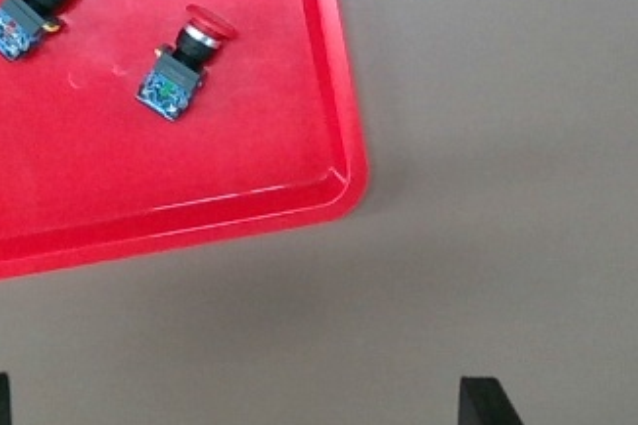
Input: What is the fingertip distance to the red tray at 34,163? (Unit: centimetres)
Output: 44.4 centimetres
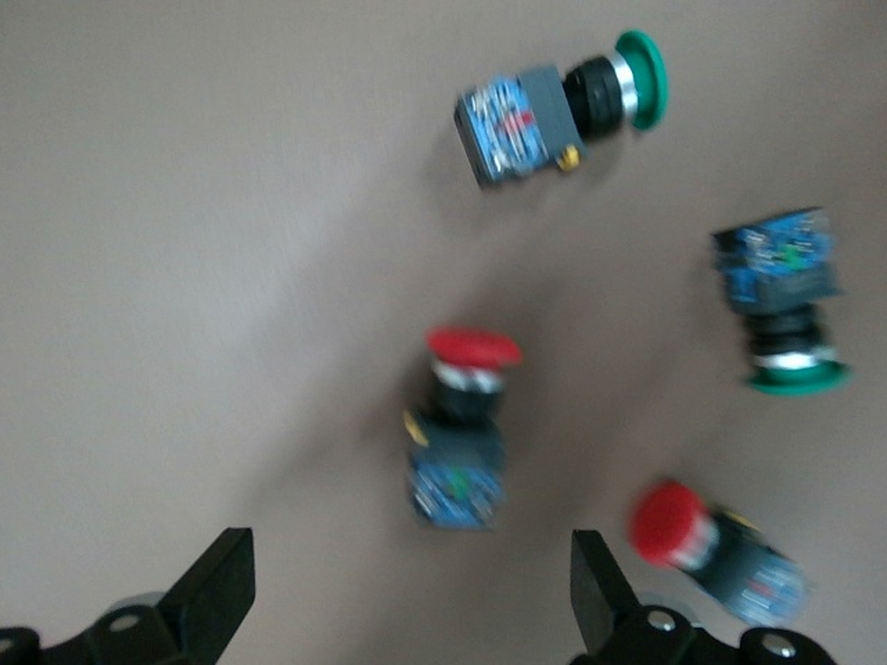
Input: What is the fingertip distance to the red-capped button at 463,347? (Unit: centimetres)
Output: 7.7 centimetres
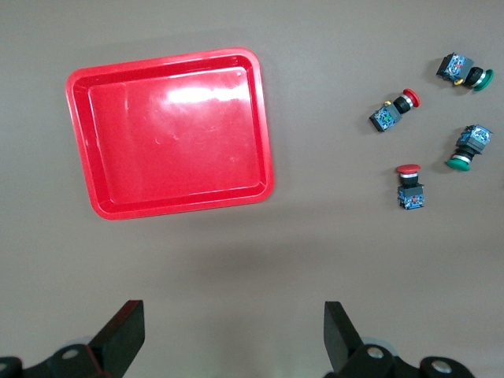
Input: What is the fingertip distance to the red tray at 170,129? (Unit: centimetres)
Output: 44.9 centimetres
